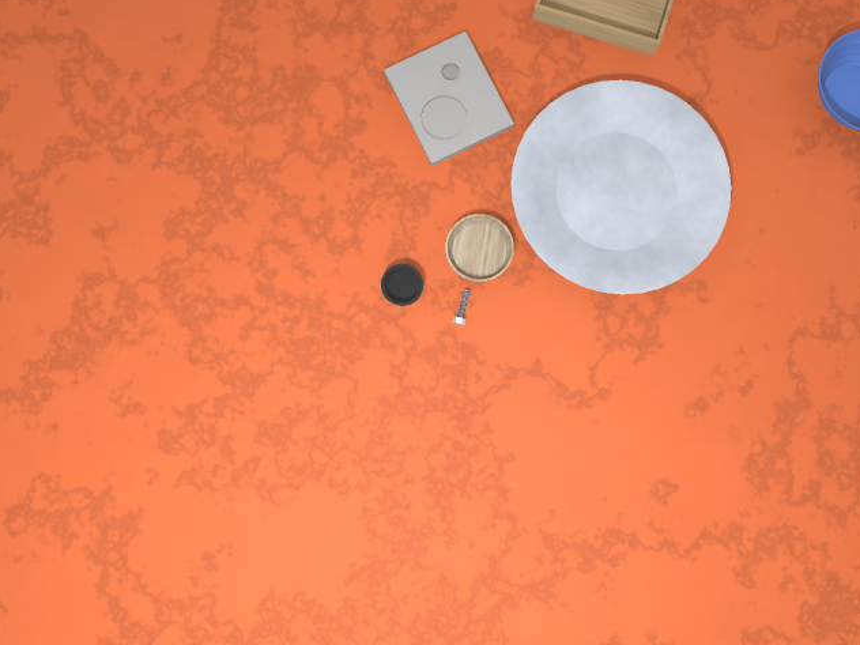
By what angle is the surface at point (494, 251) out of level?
0°
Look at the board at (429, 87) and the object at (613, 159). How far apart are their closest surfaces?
18 millimetres
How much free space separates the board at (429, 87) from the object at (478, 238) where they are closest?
57 millimetres
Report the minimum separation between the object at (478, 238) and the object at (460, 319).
9 millimetres
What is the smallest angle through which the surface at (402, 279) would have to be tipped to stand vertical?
89°
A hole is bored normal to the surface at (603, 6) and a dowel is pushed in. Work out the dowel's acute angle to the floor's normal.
0°
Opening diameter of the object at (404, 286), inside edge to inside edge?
32 millimetres
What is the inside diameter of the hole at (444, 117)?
40 millimetres
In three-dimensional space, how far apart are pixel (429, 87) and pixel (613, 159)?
173 millimetres
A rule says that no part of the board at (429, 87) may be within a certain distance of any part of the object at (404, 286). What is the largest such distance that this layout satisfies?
92 millimetres
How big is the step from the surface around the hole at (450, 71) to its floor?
4 millimetres
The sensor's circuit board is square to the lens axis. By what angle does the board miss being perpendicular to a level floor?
84°
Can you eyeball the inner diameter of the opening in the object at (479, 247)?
54 millimetres
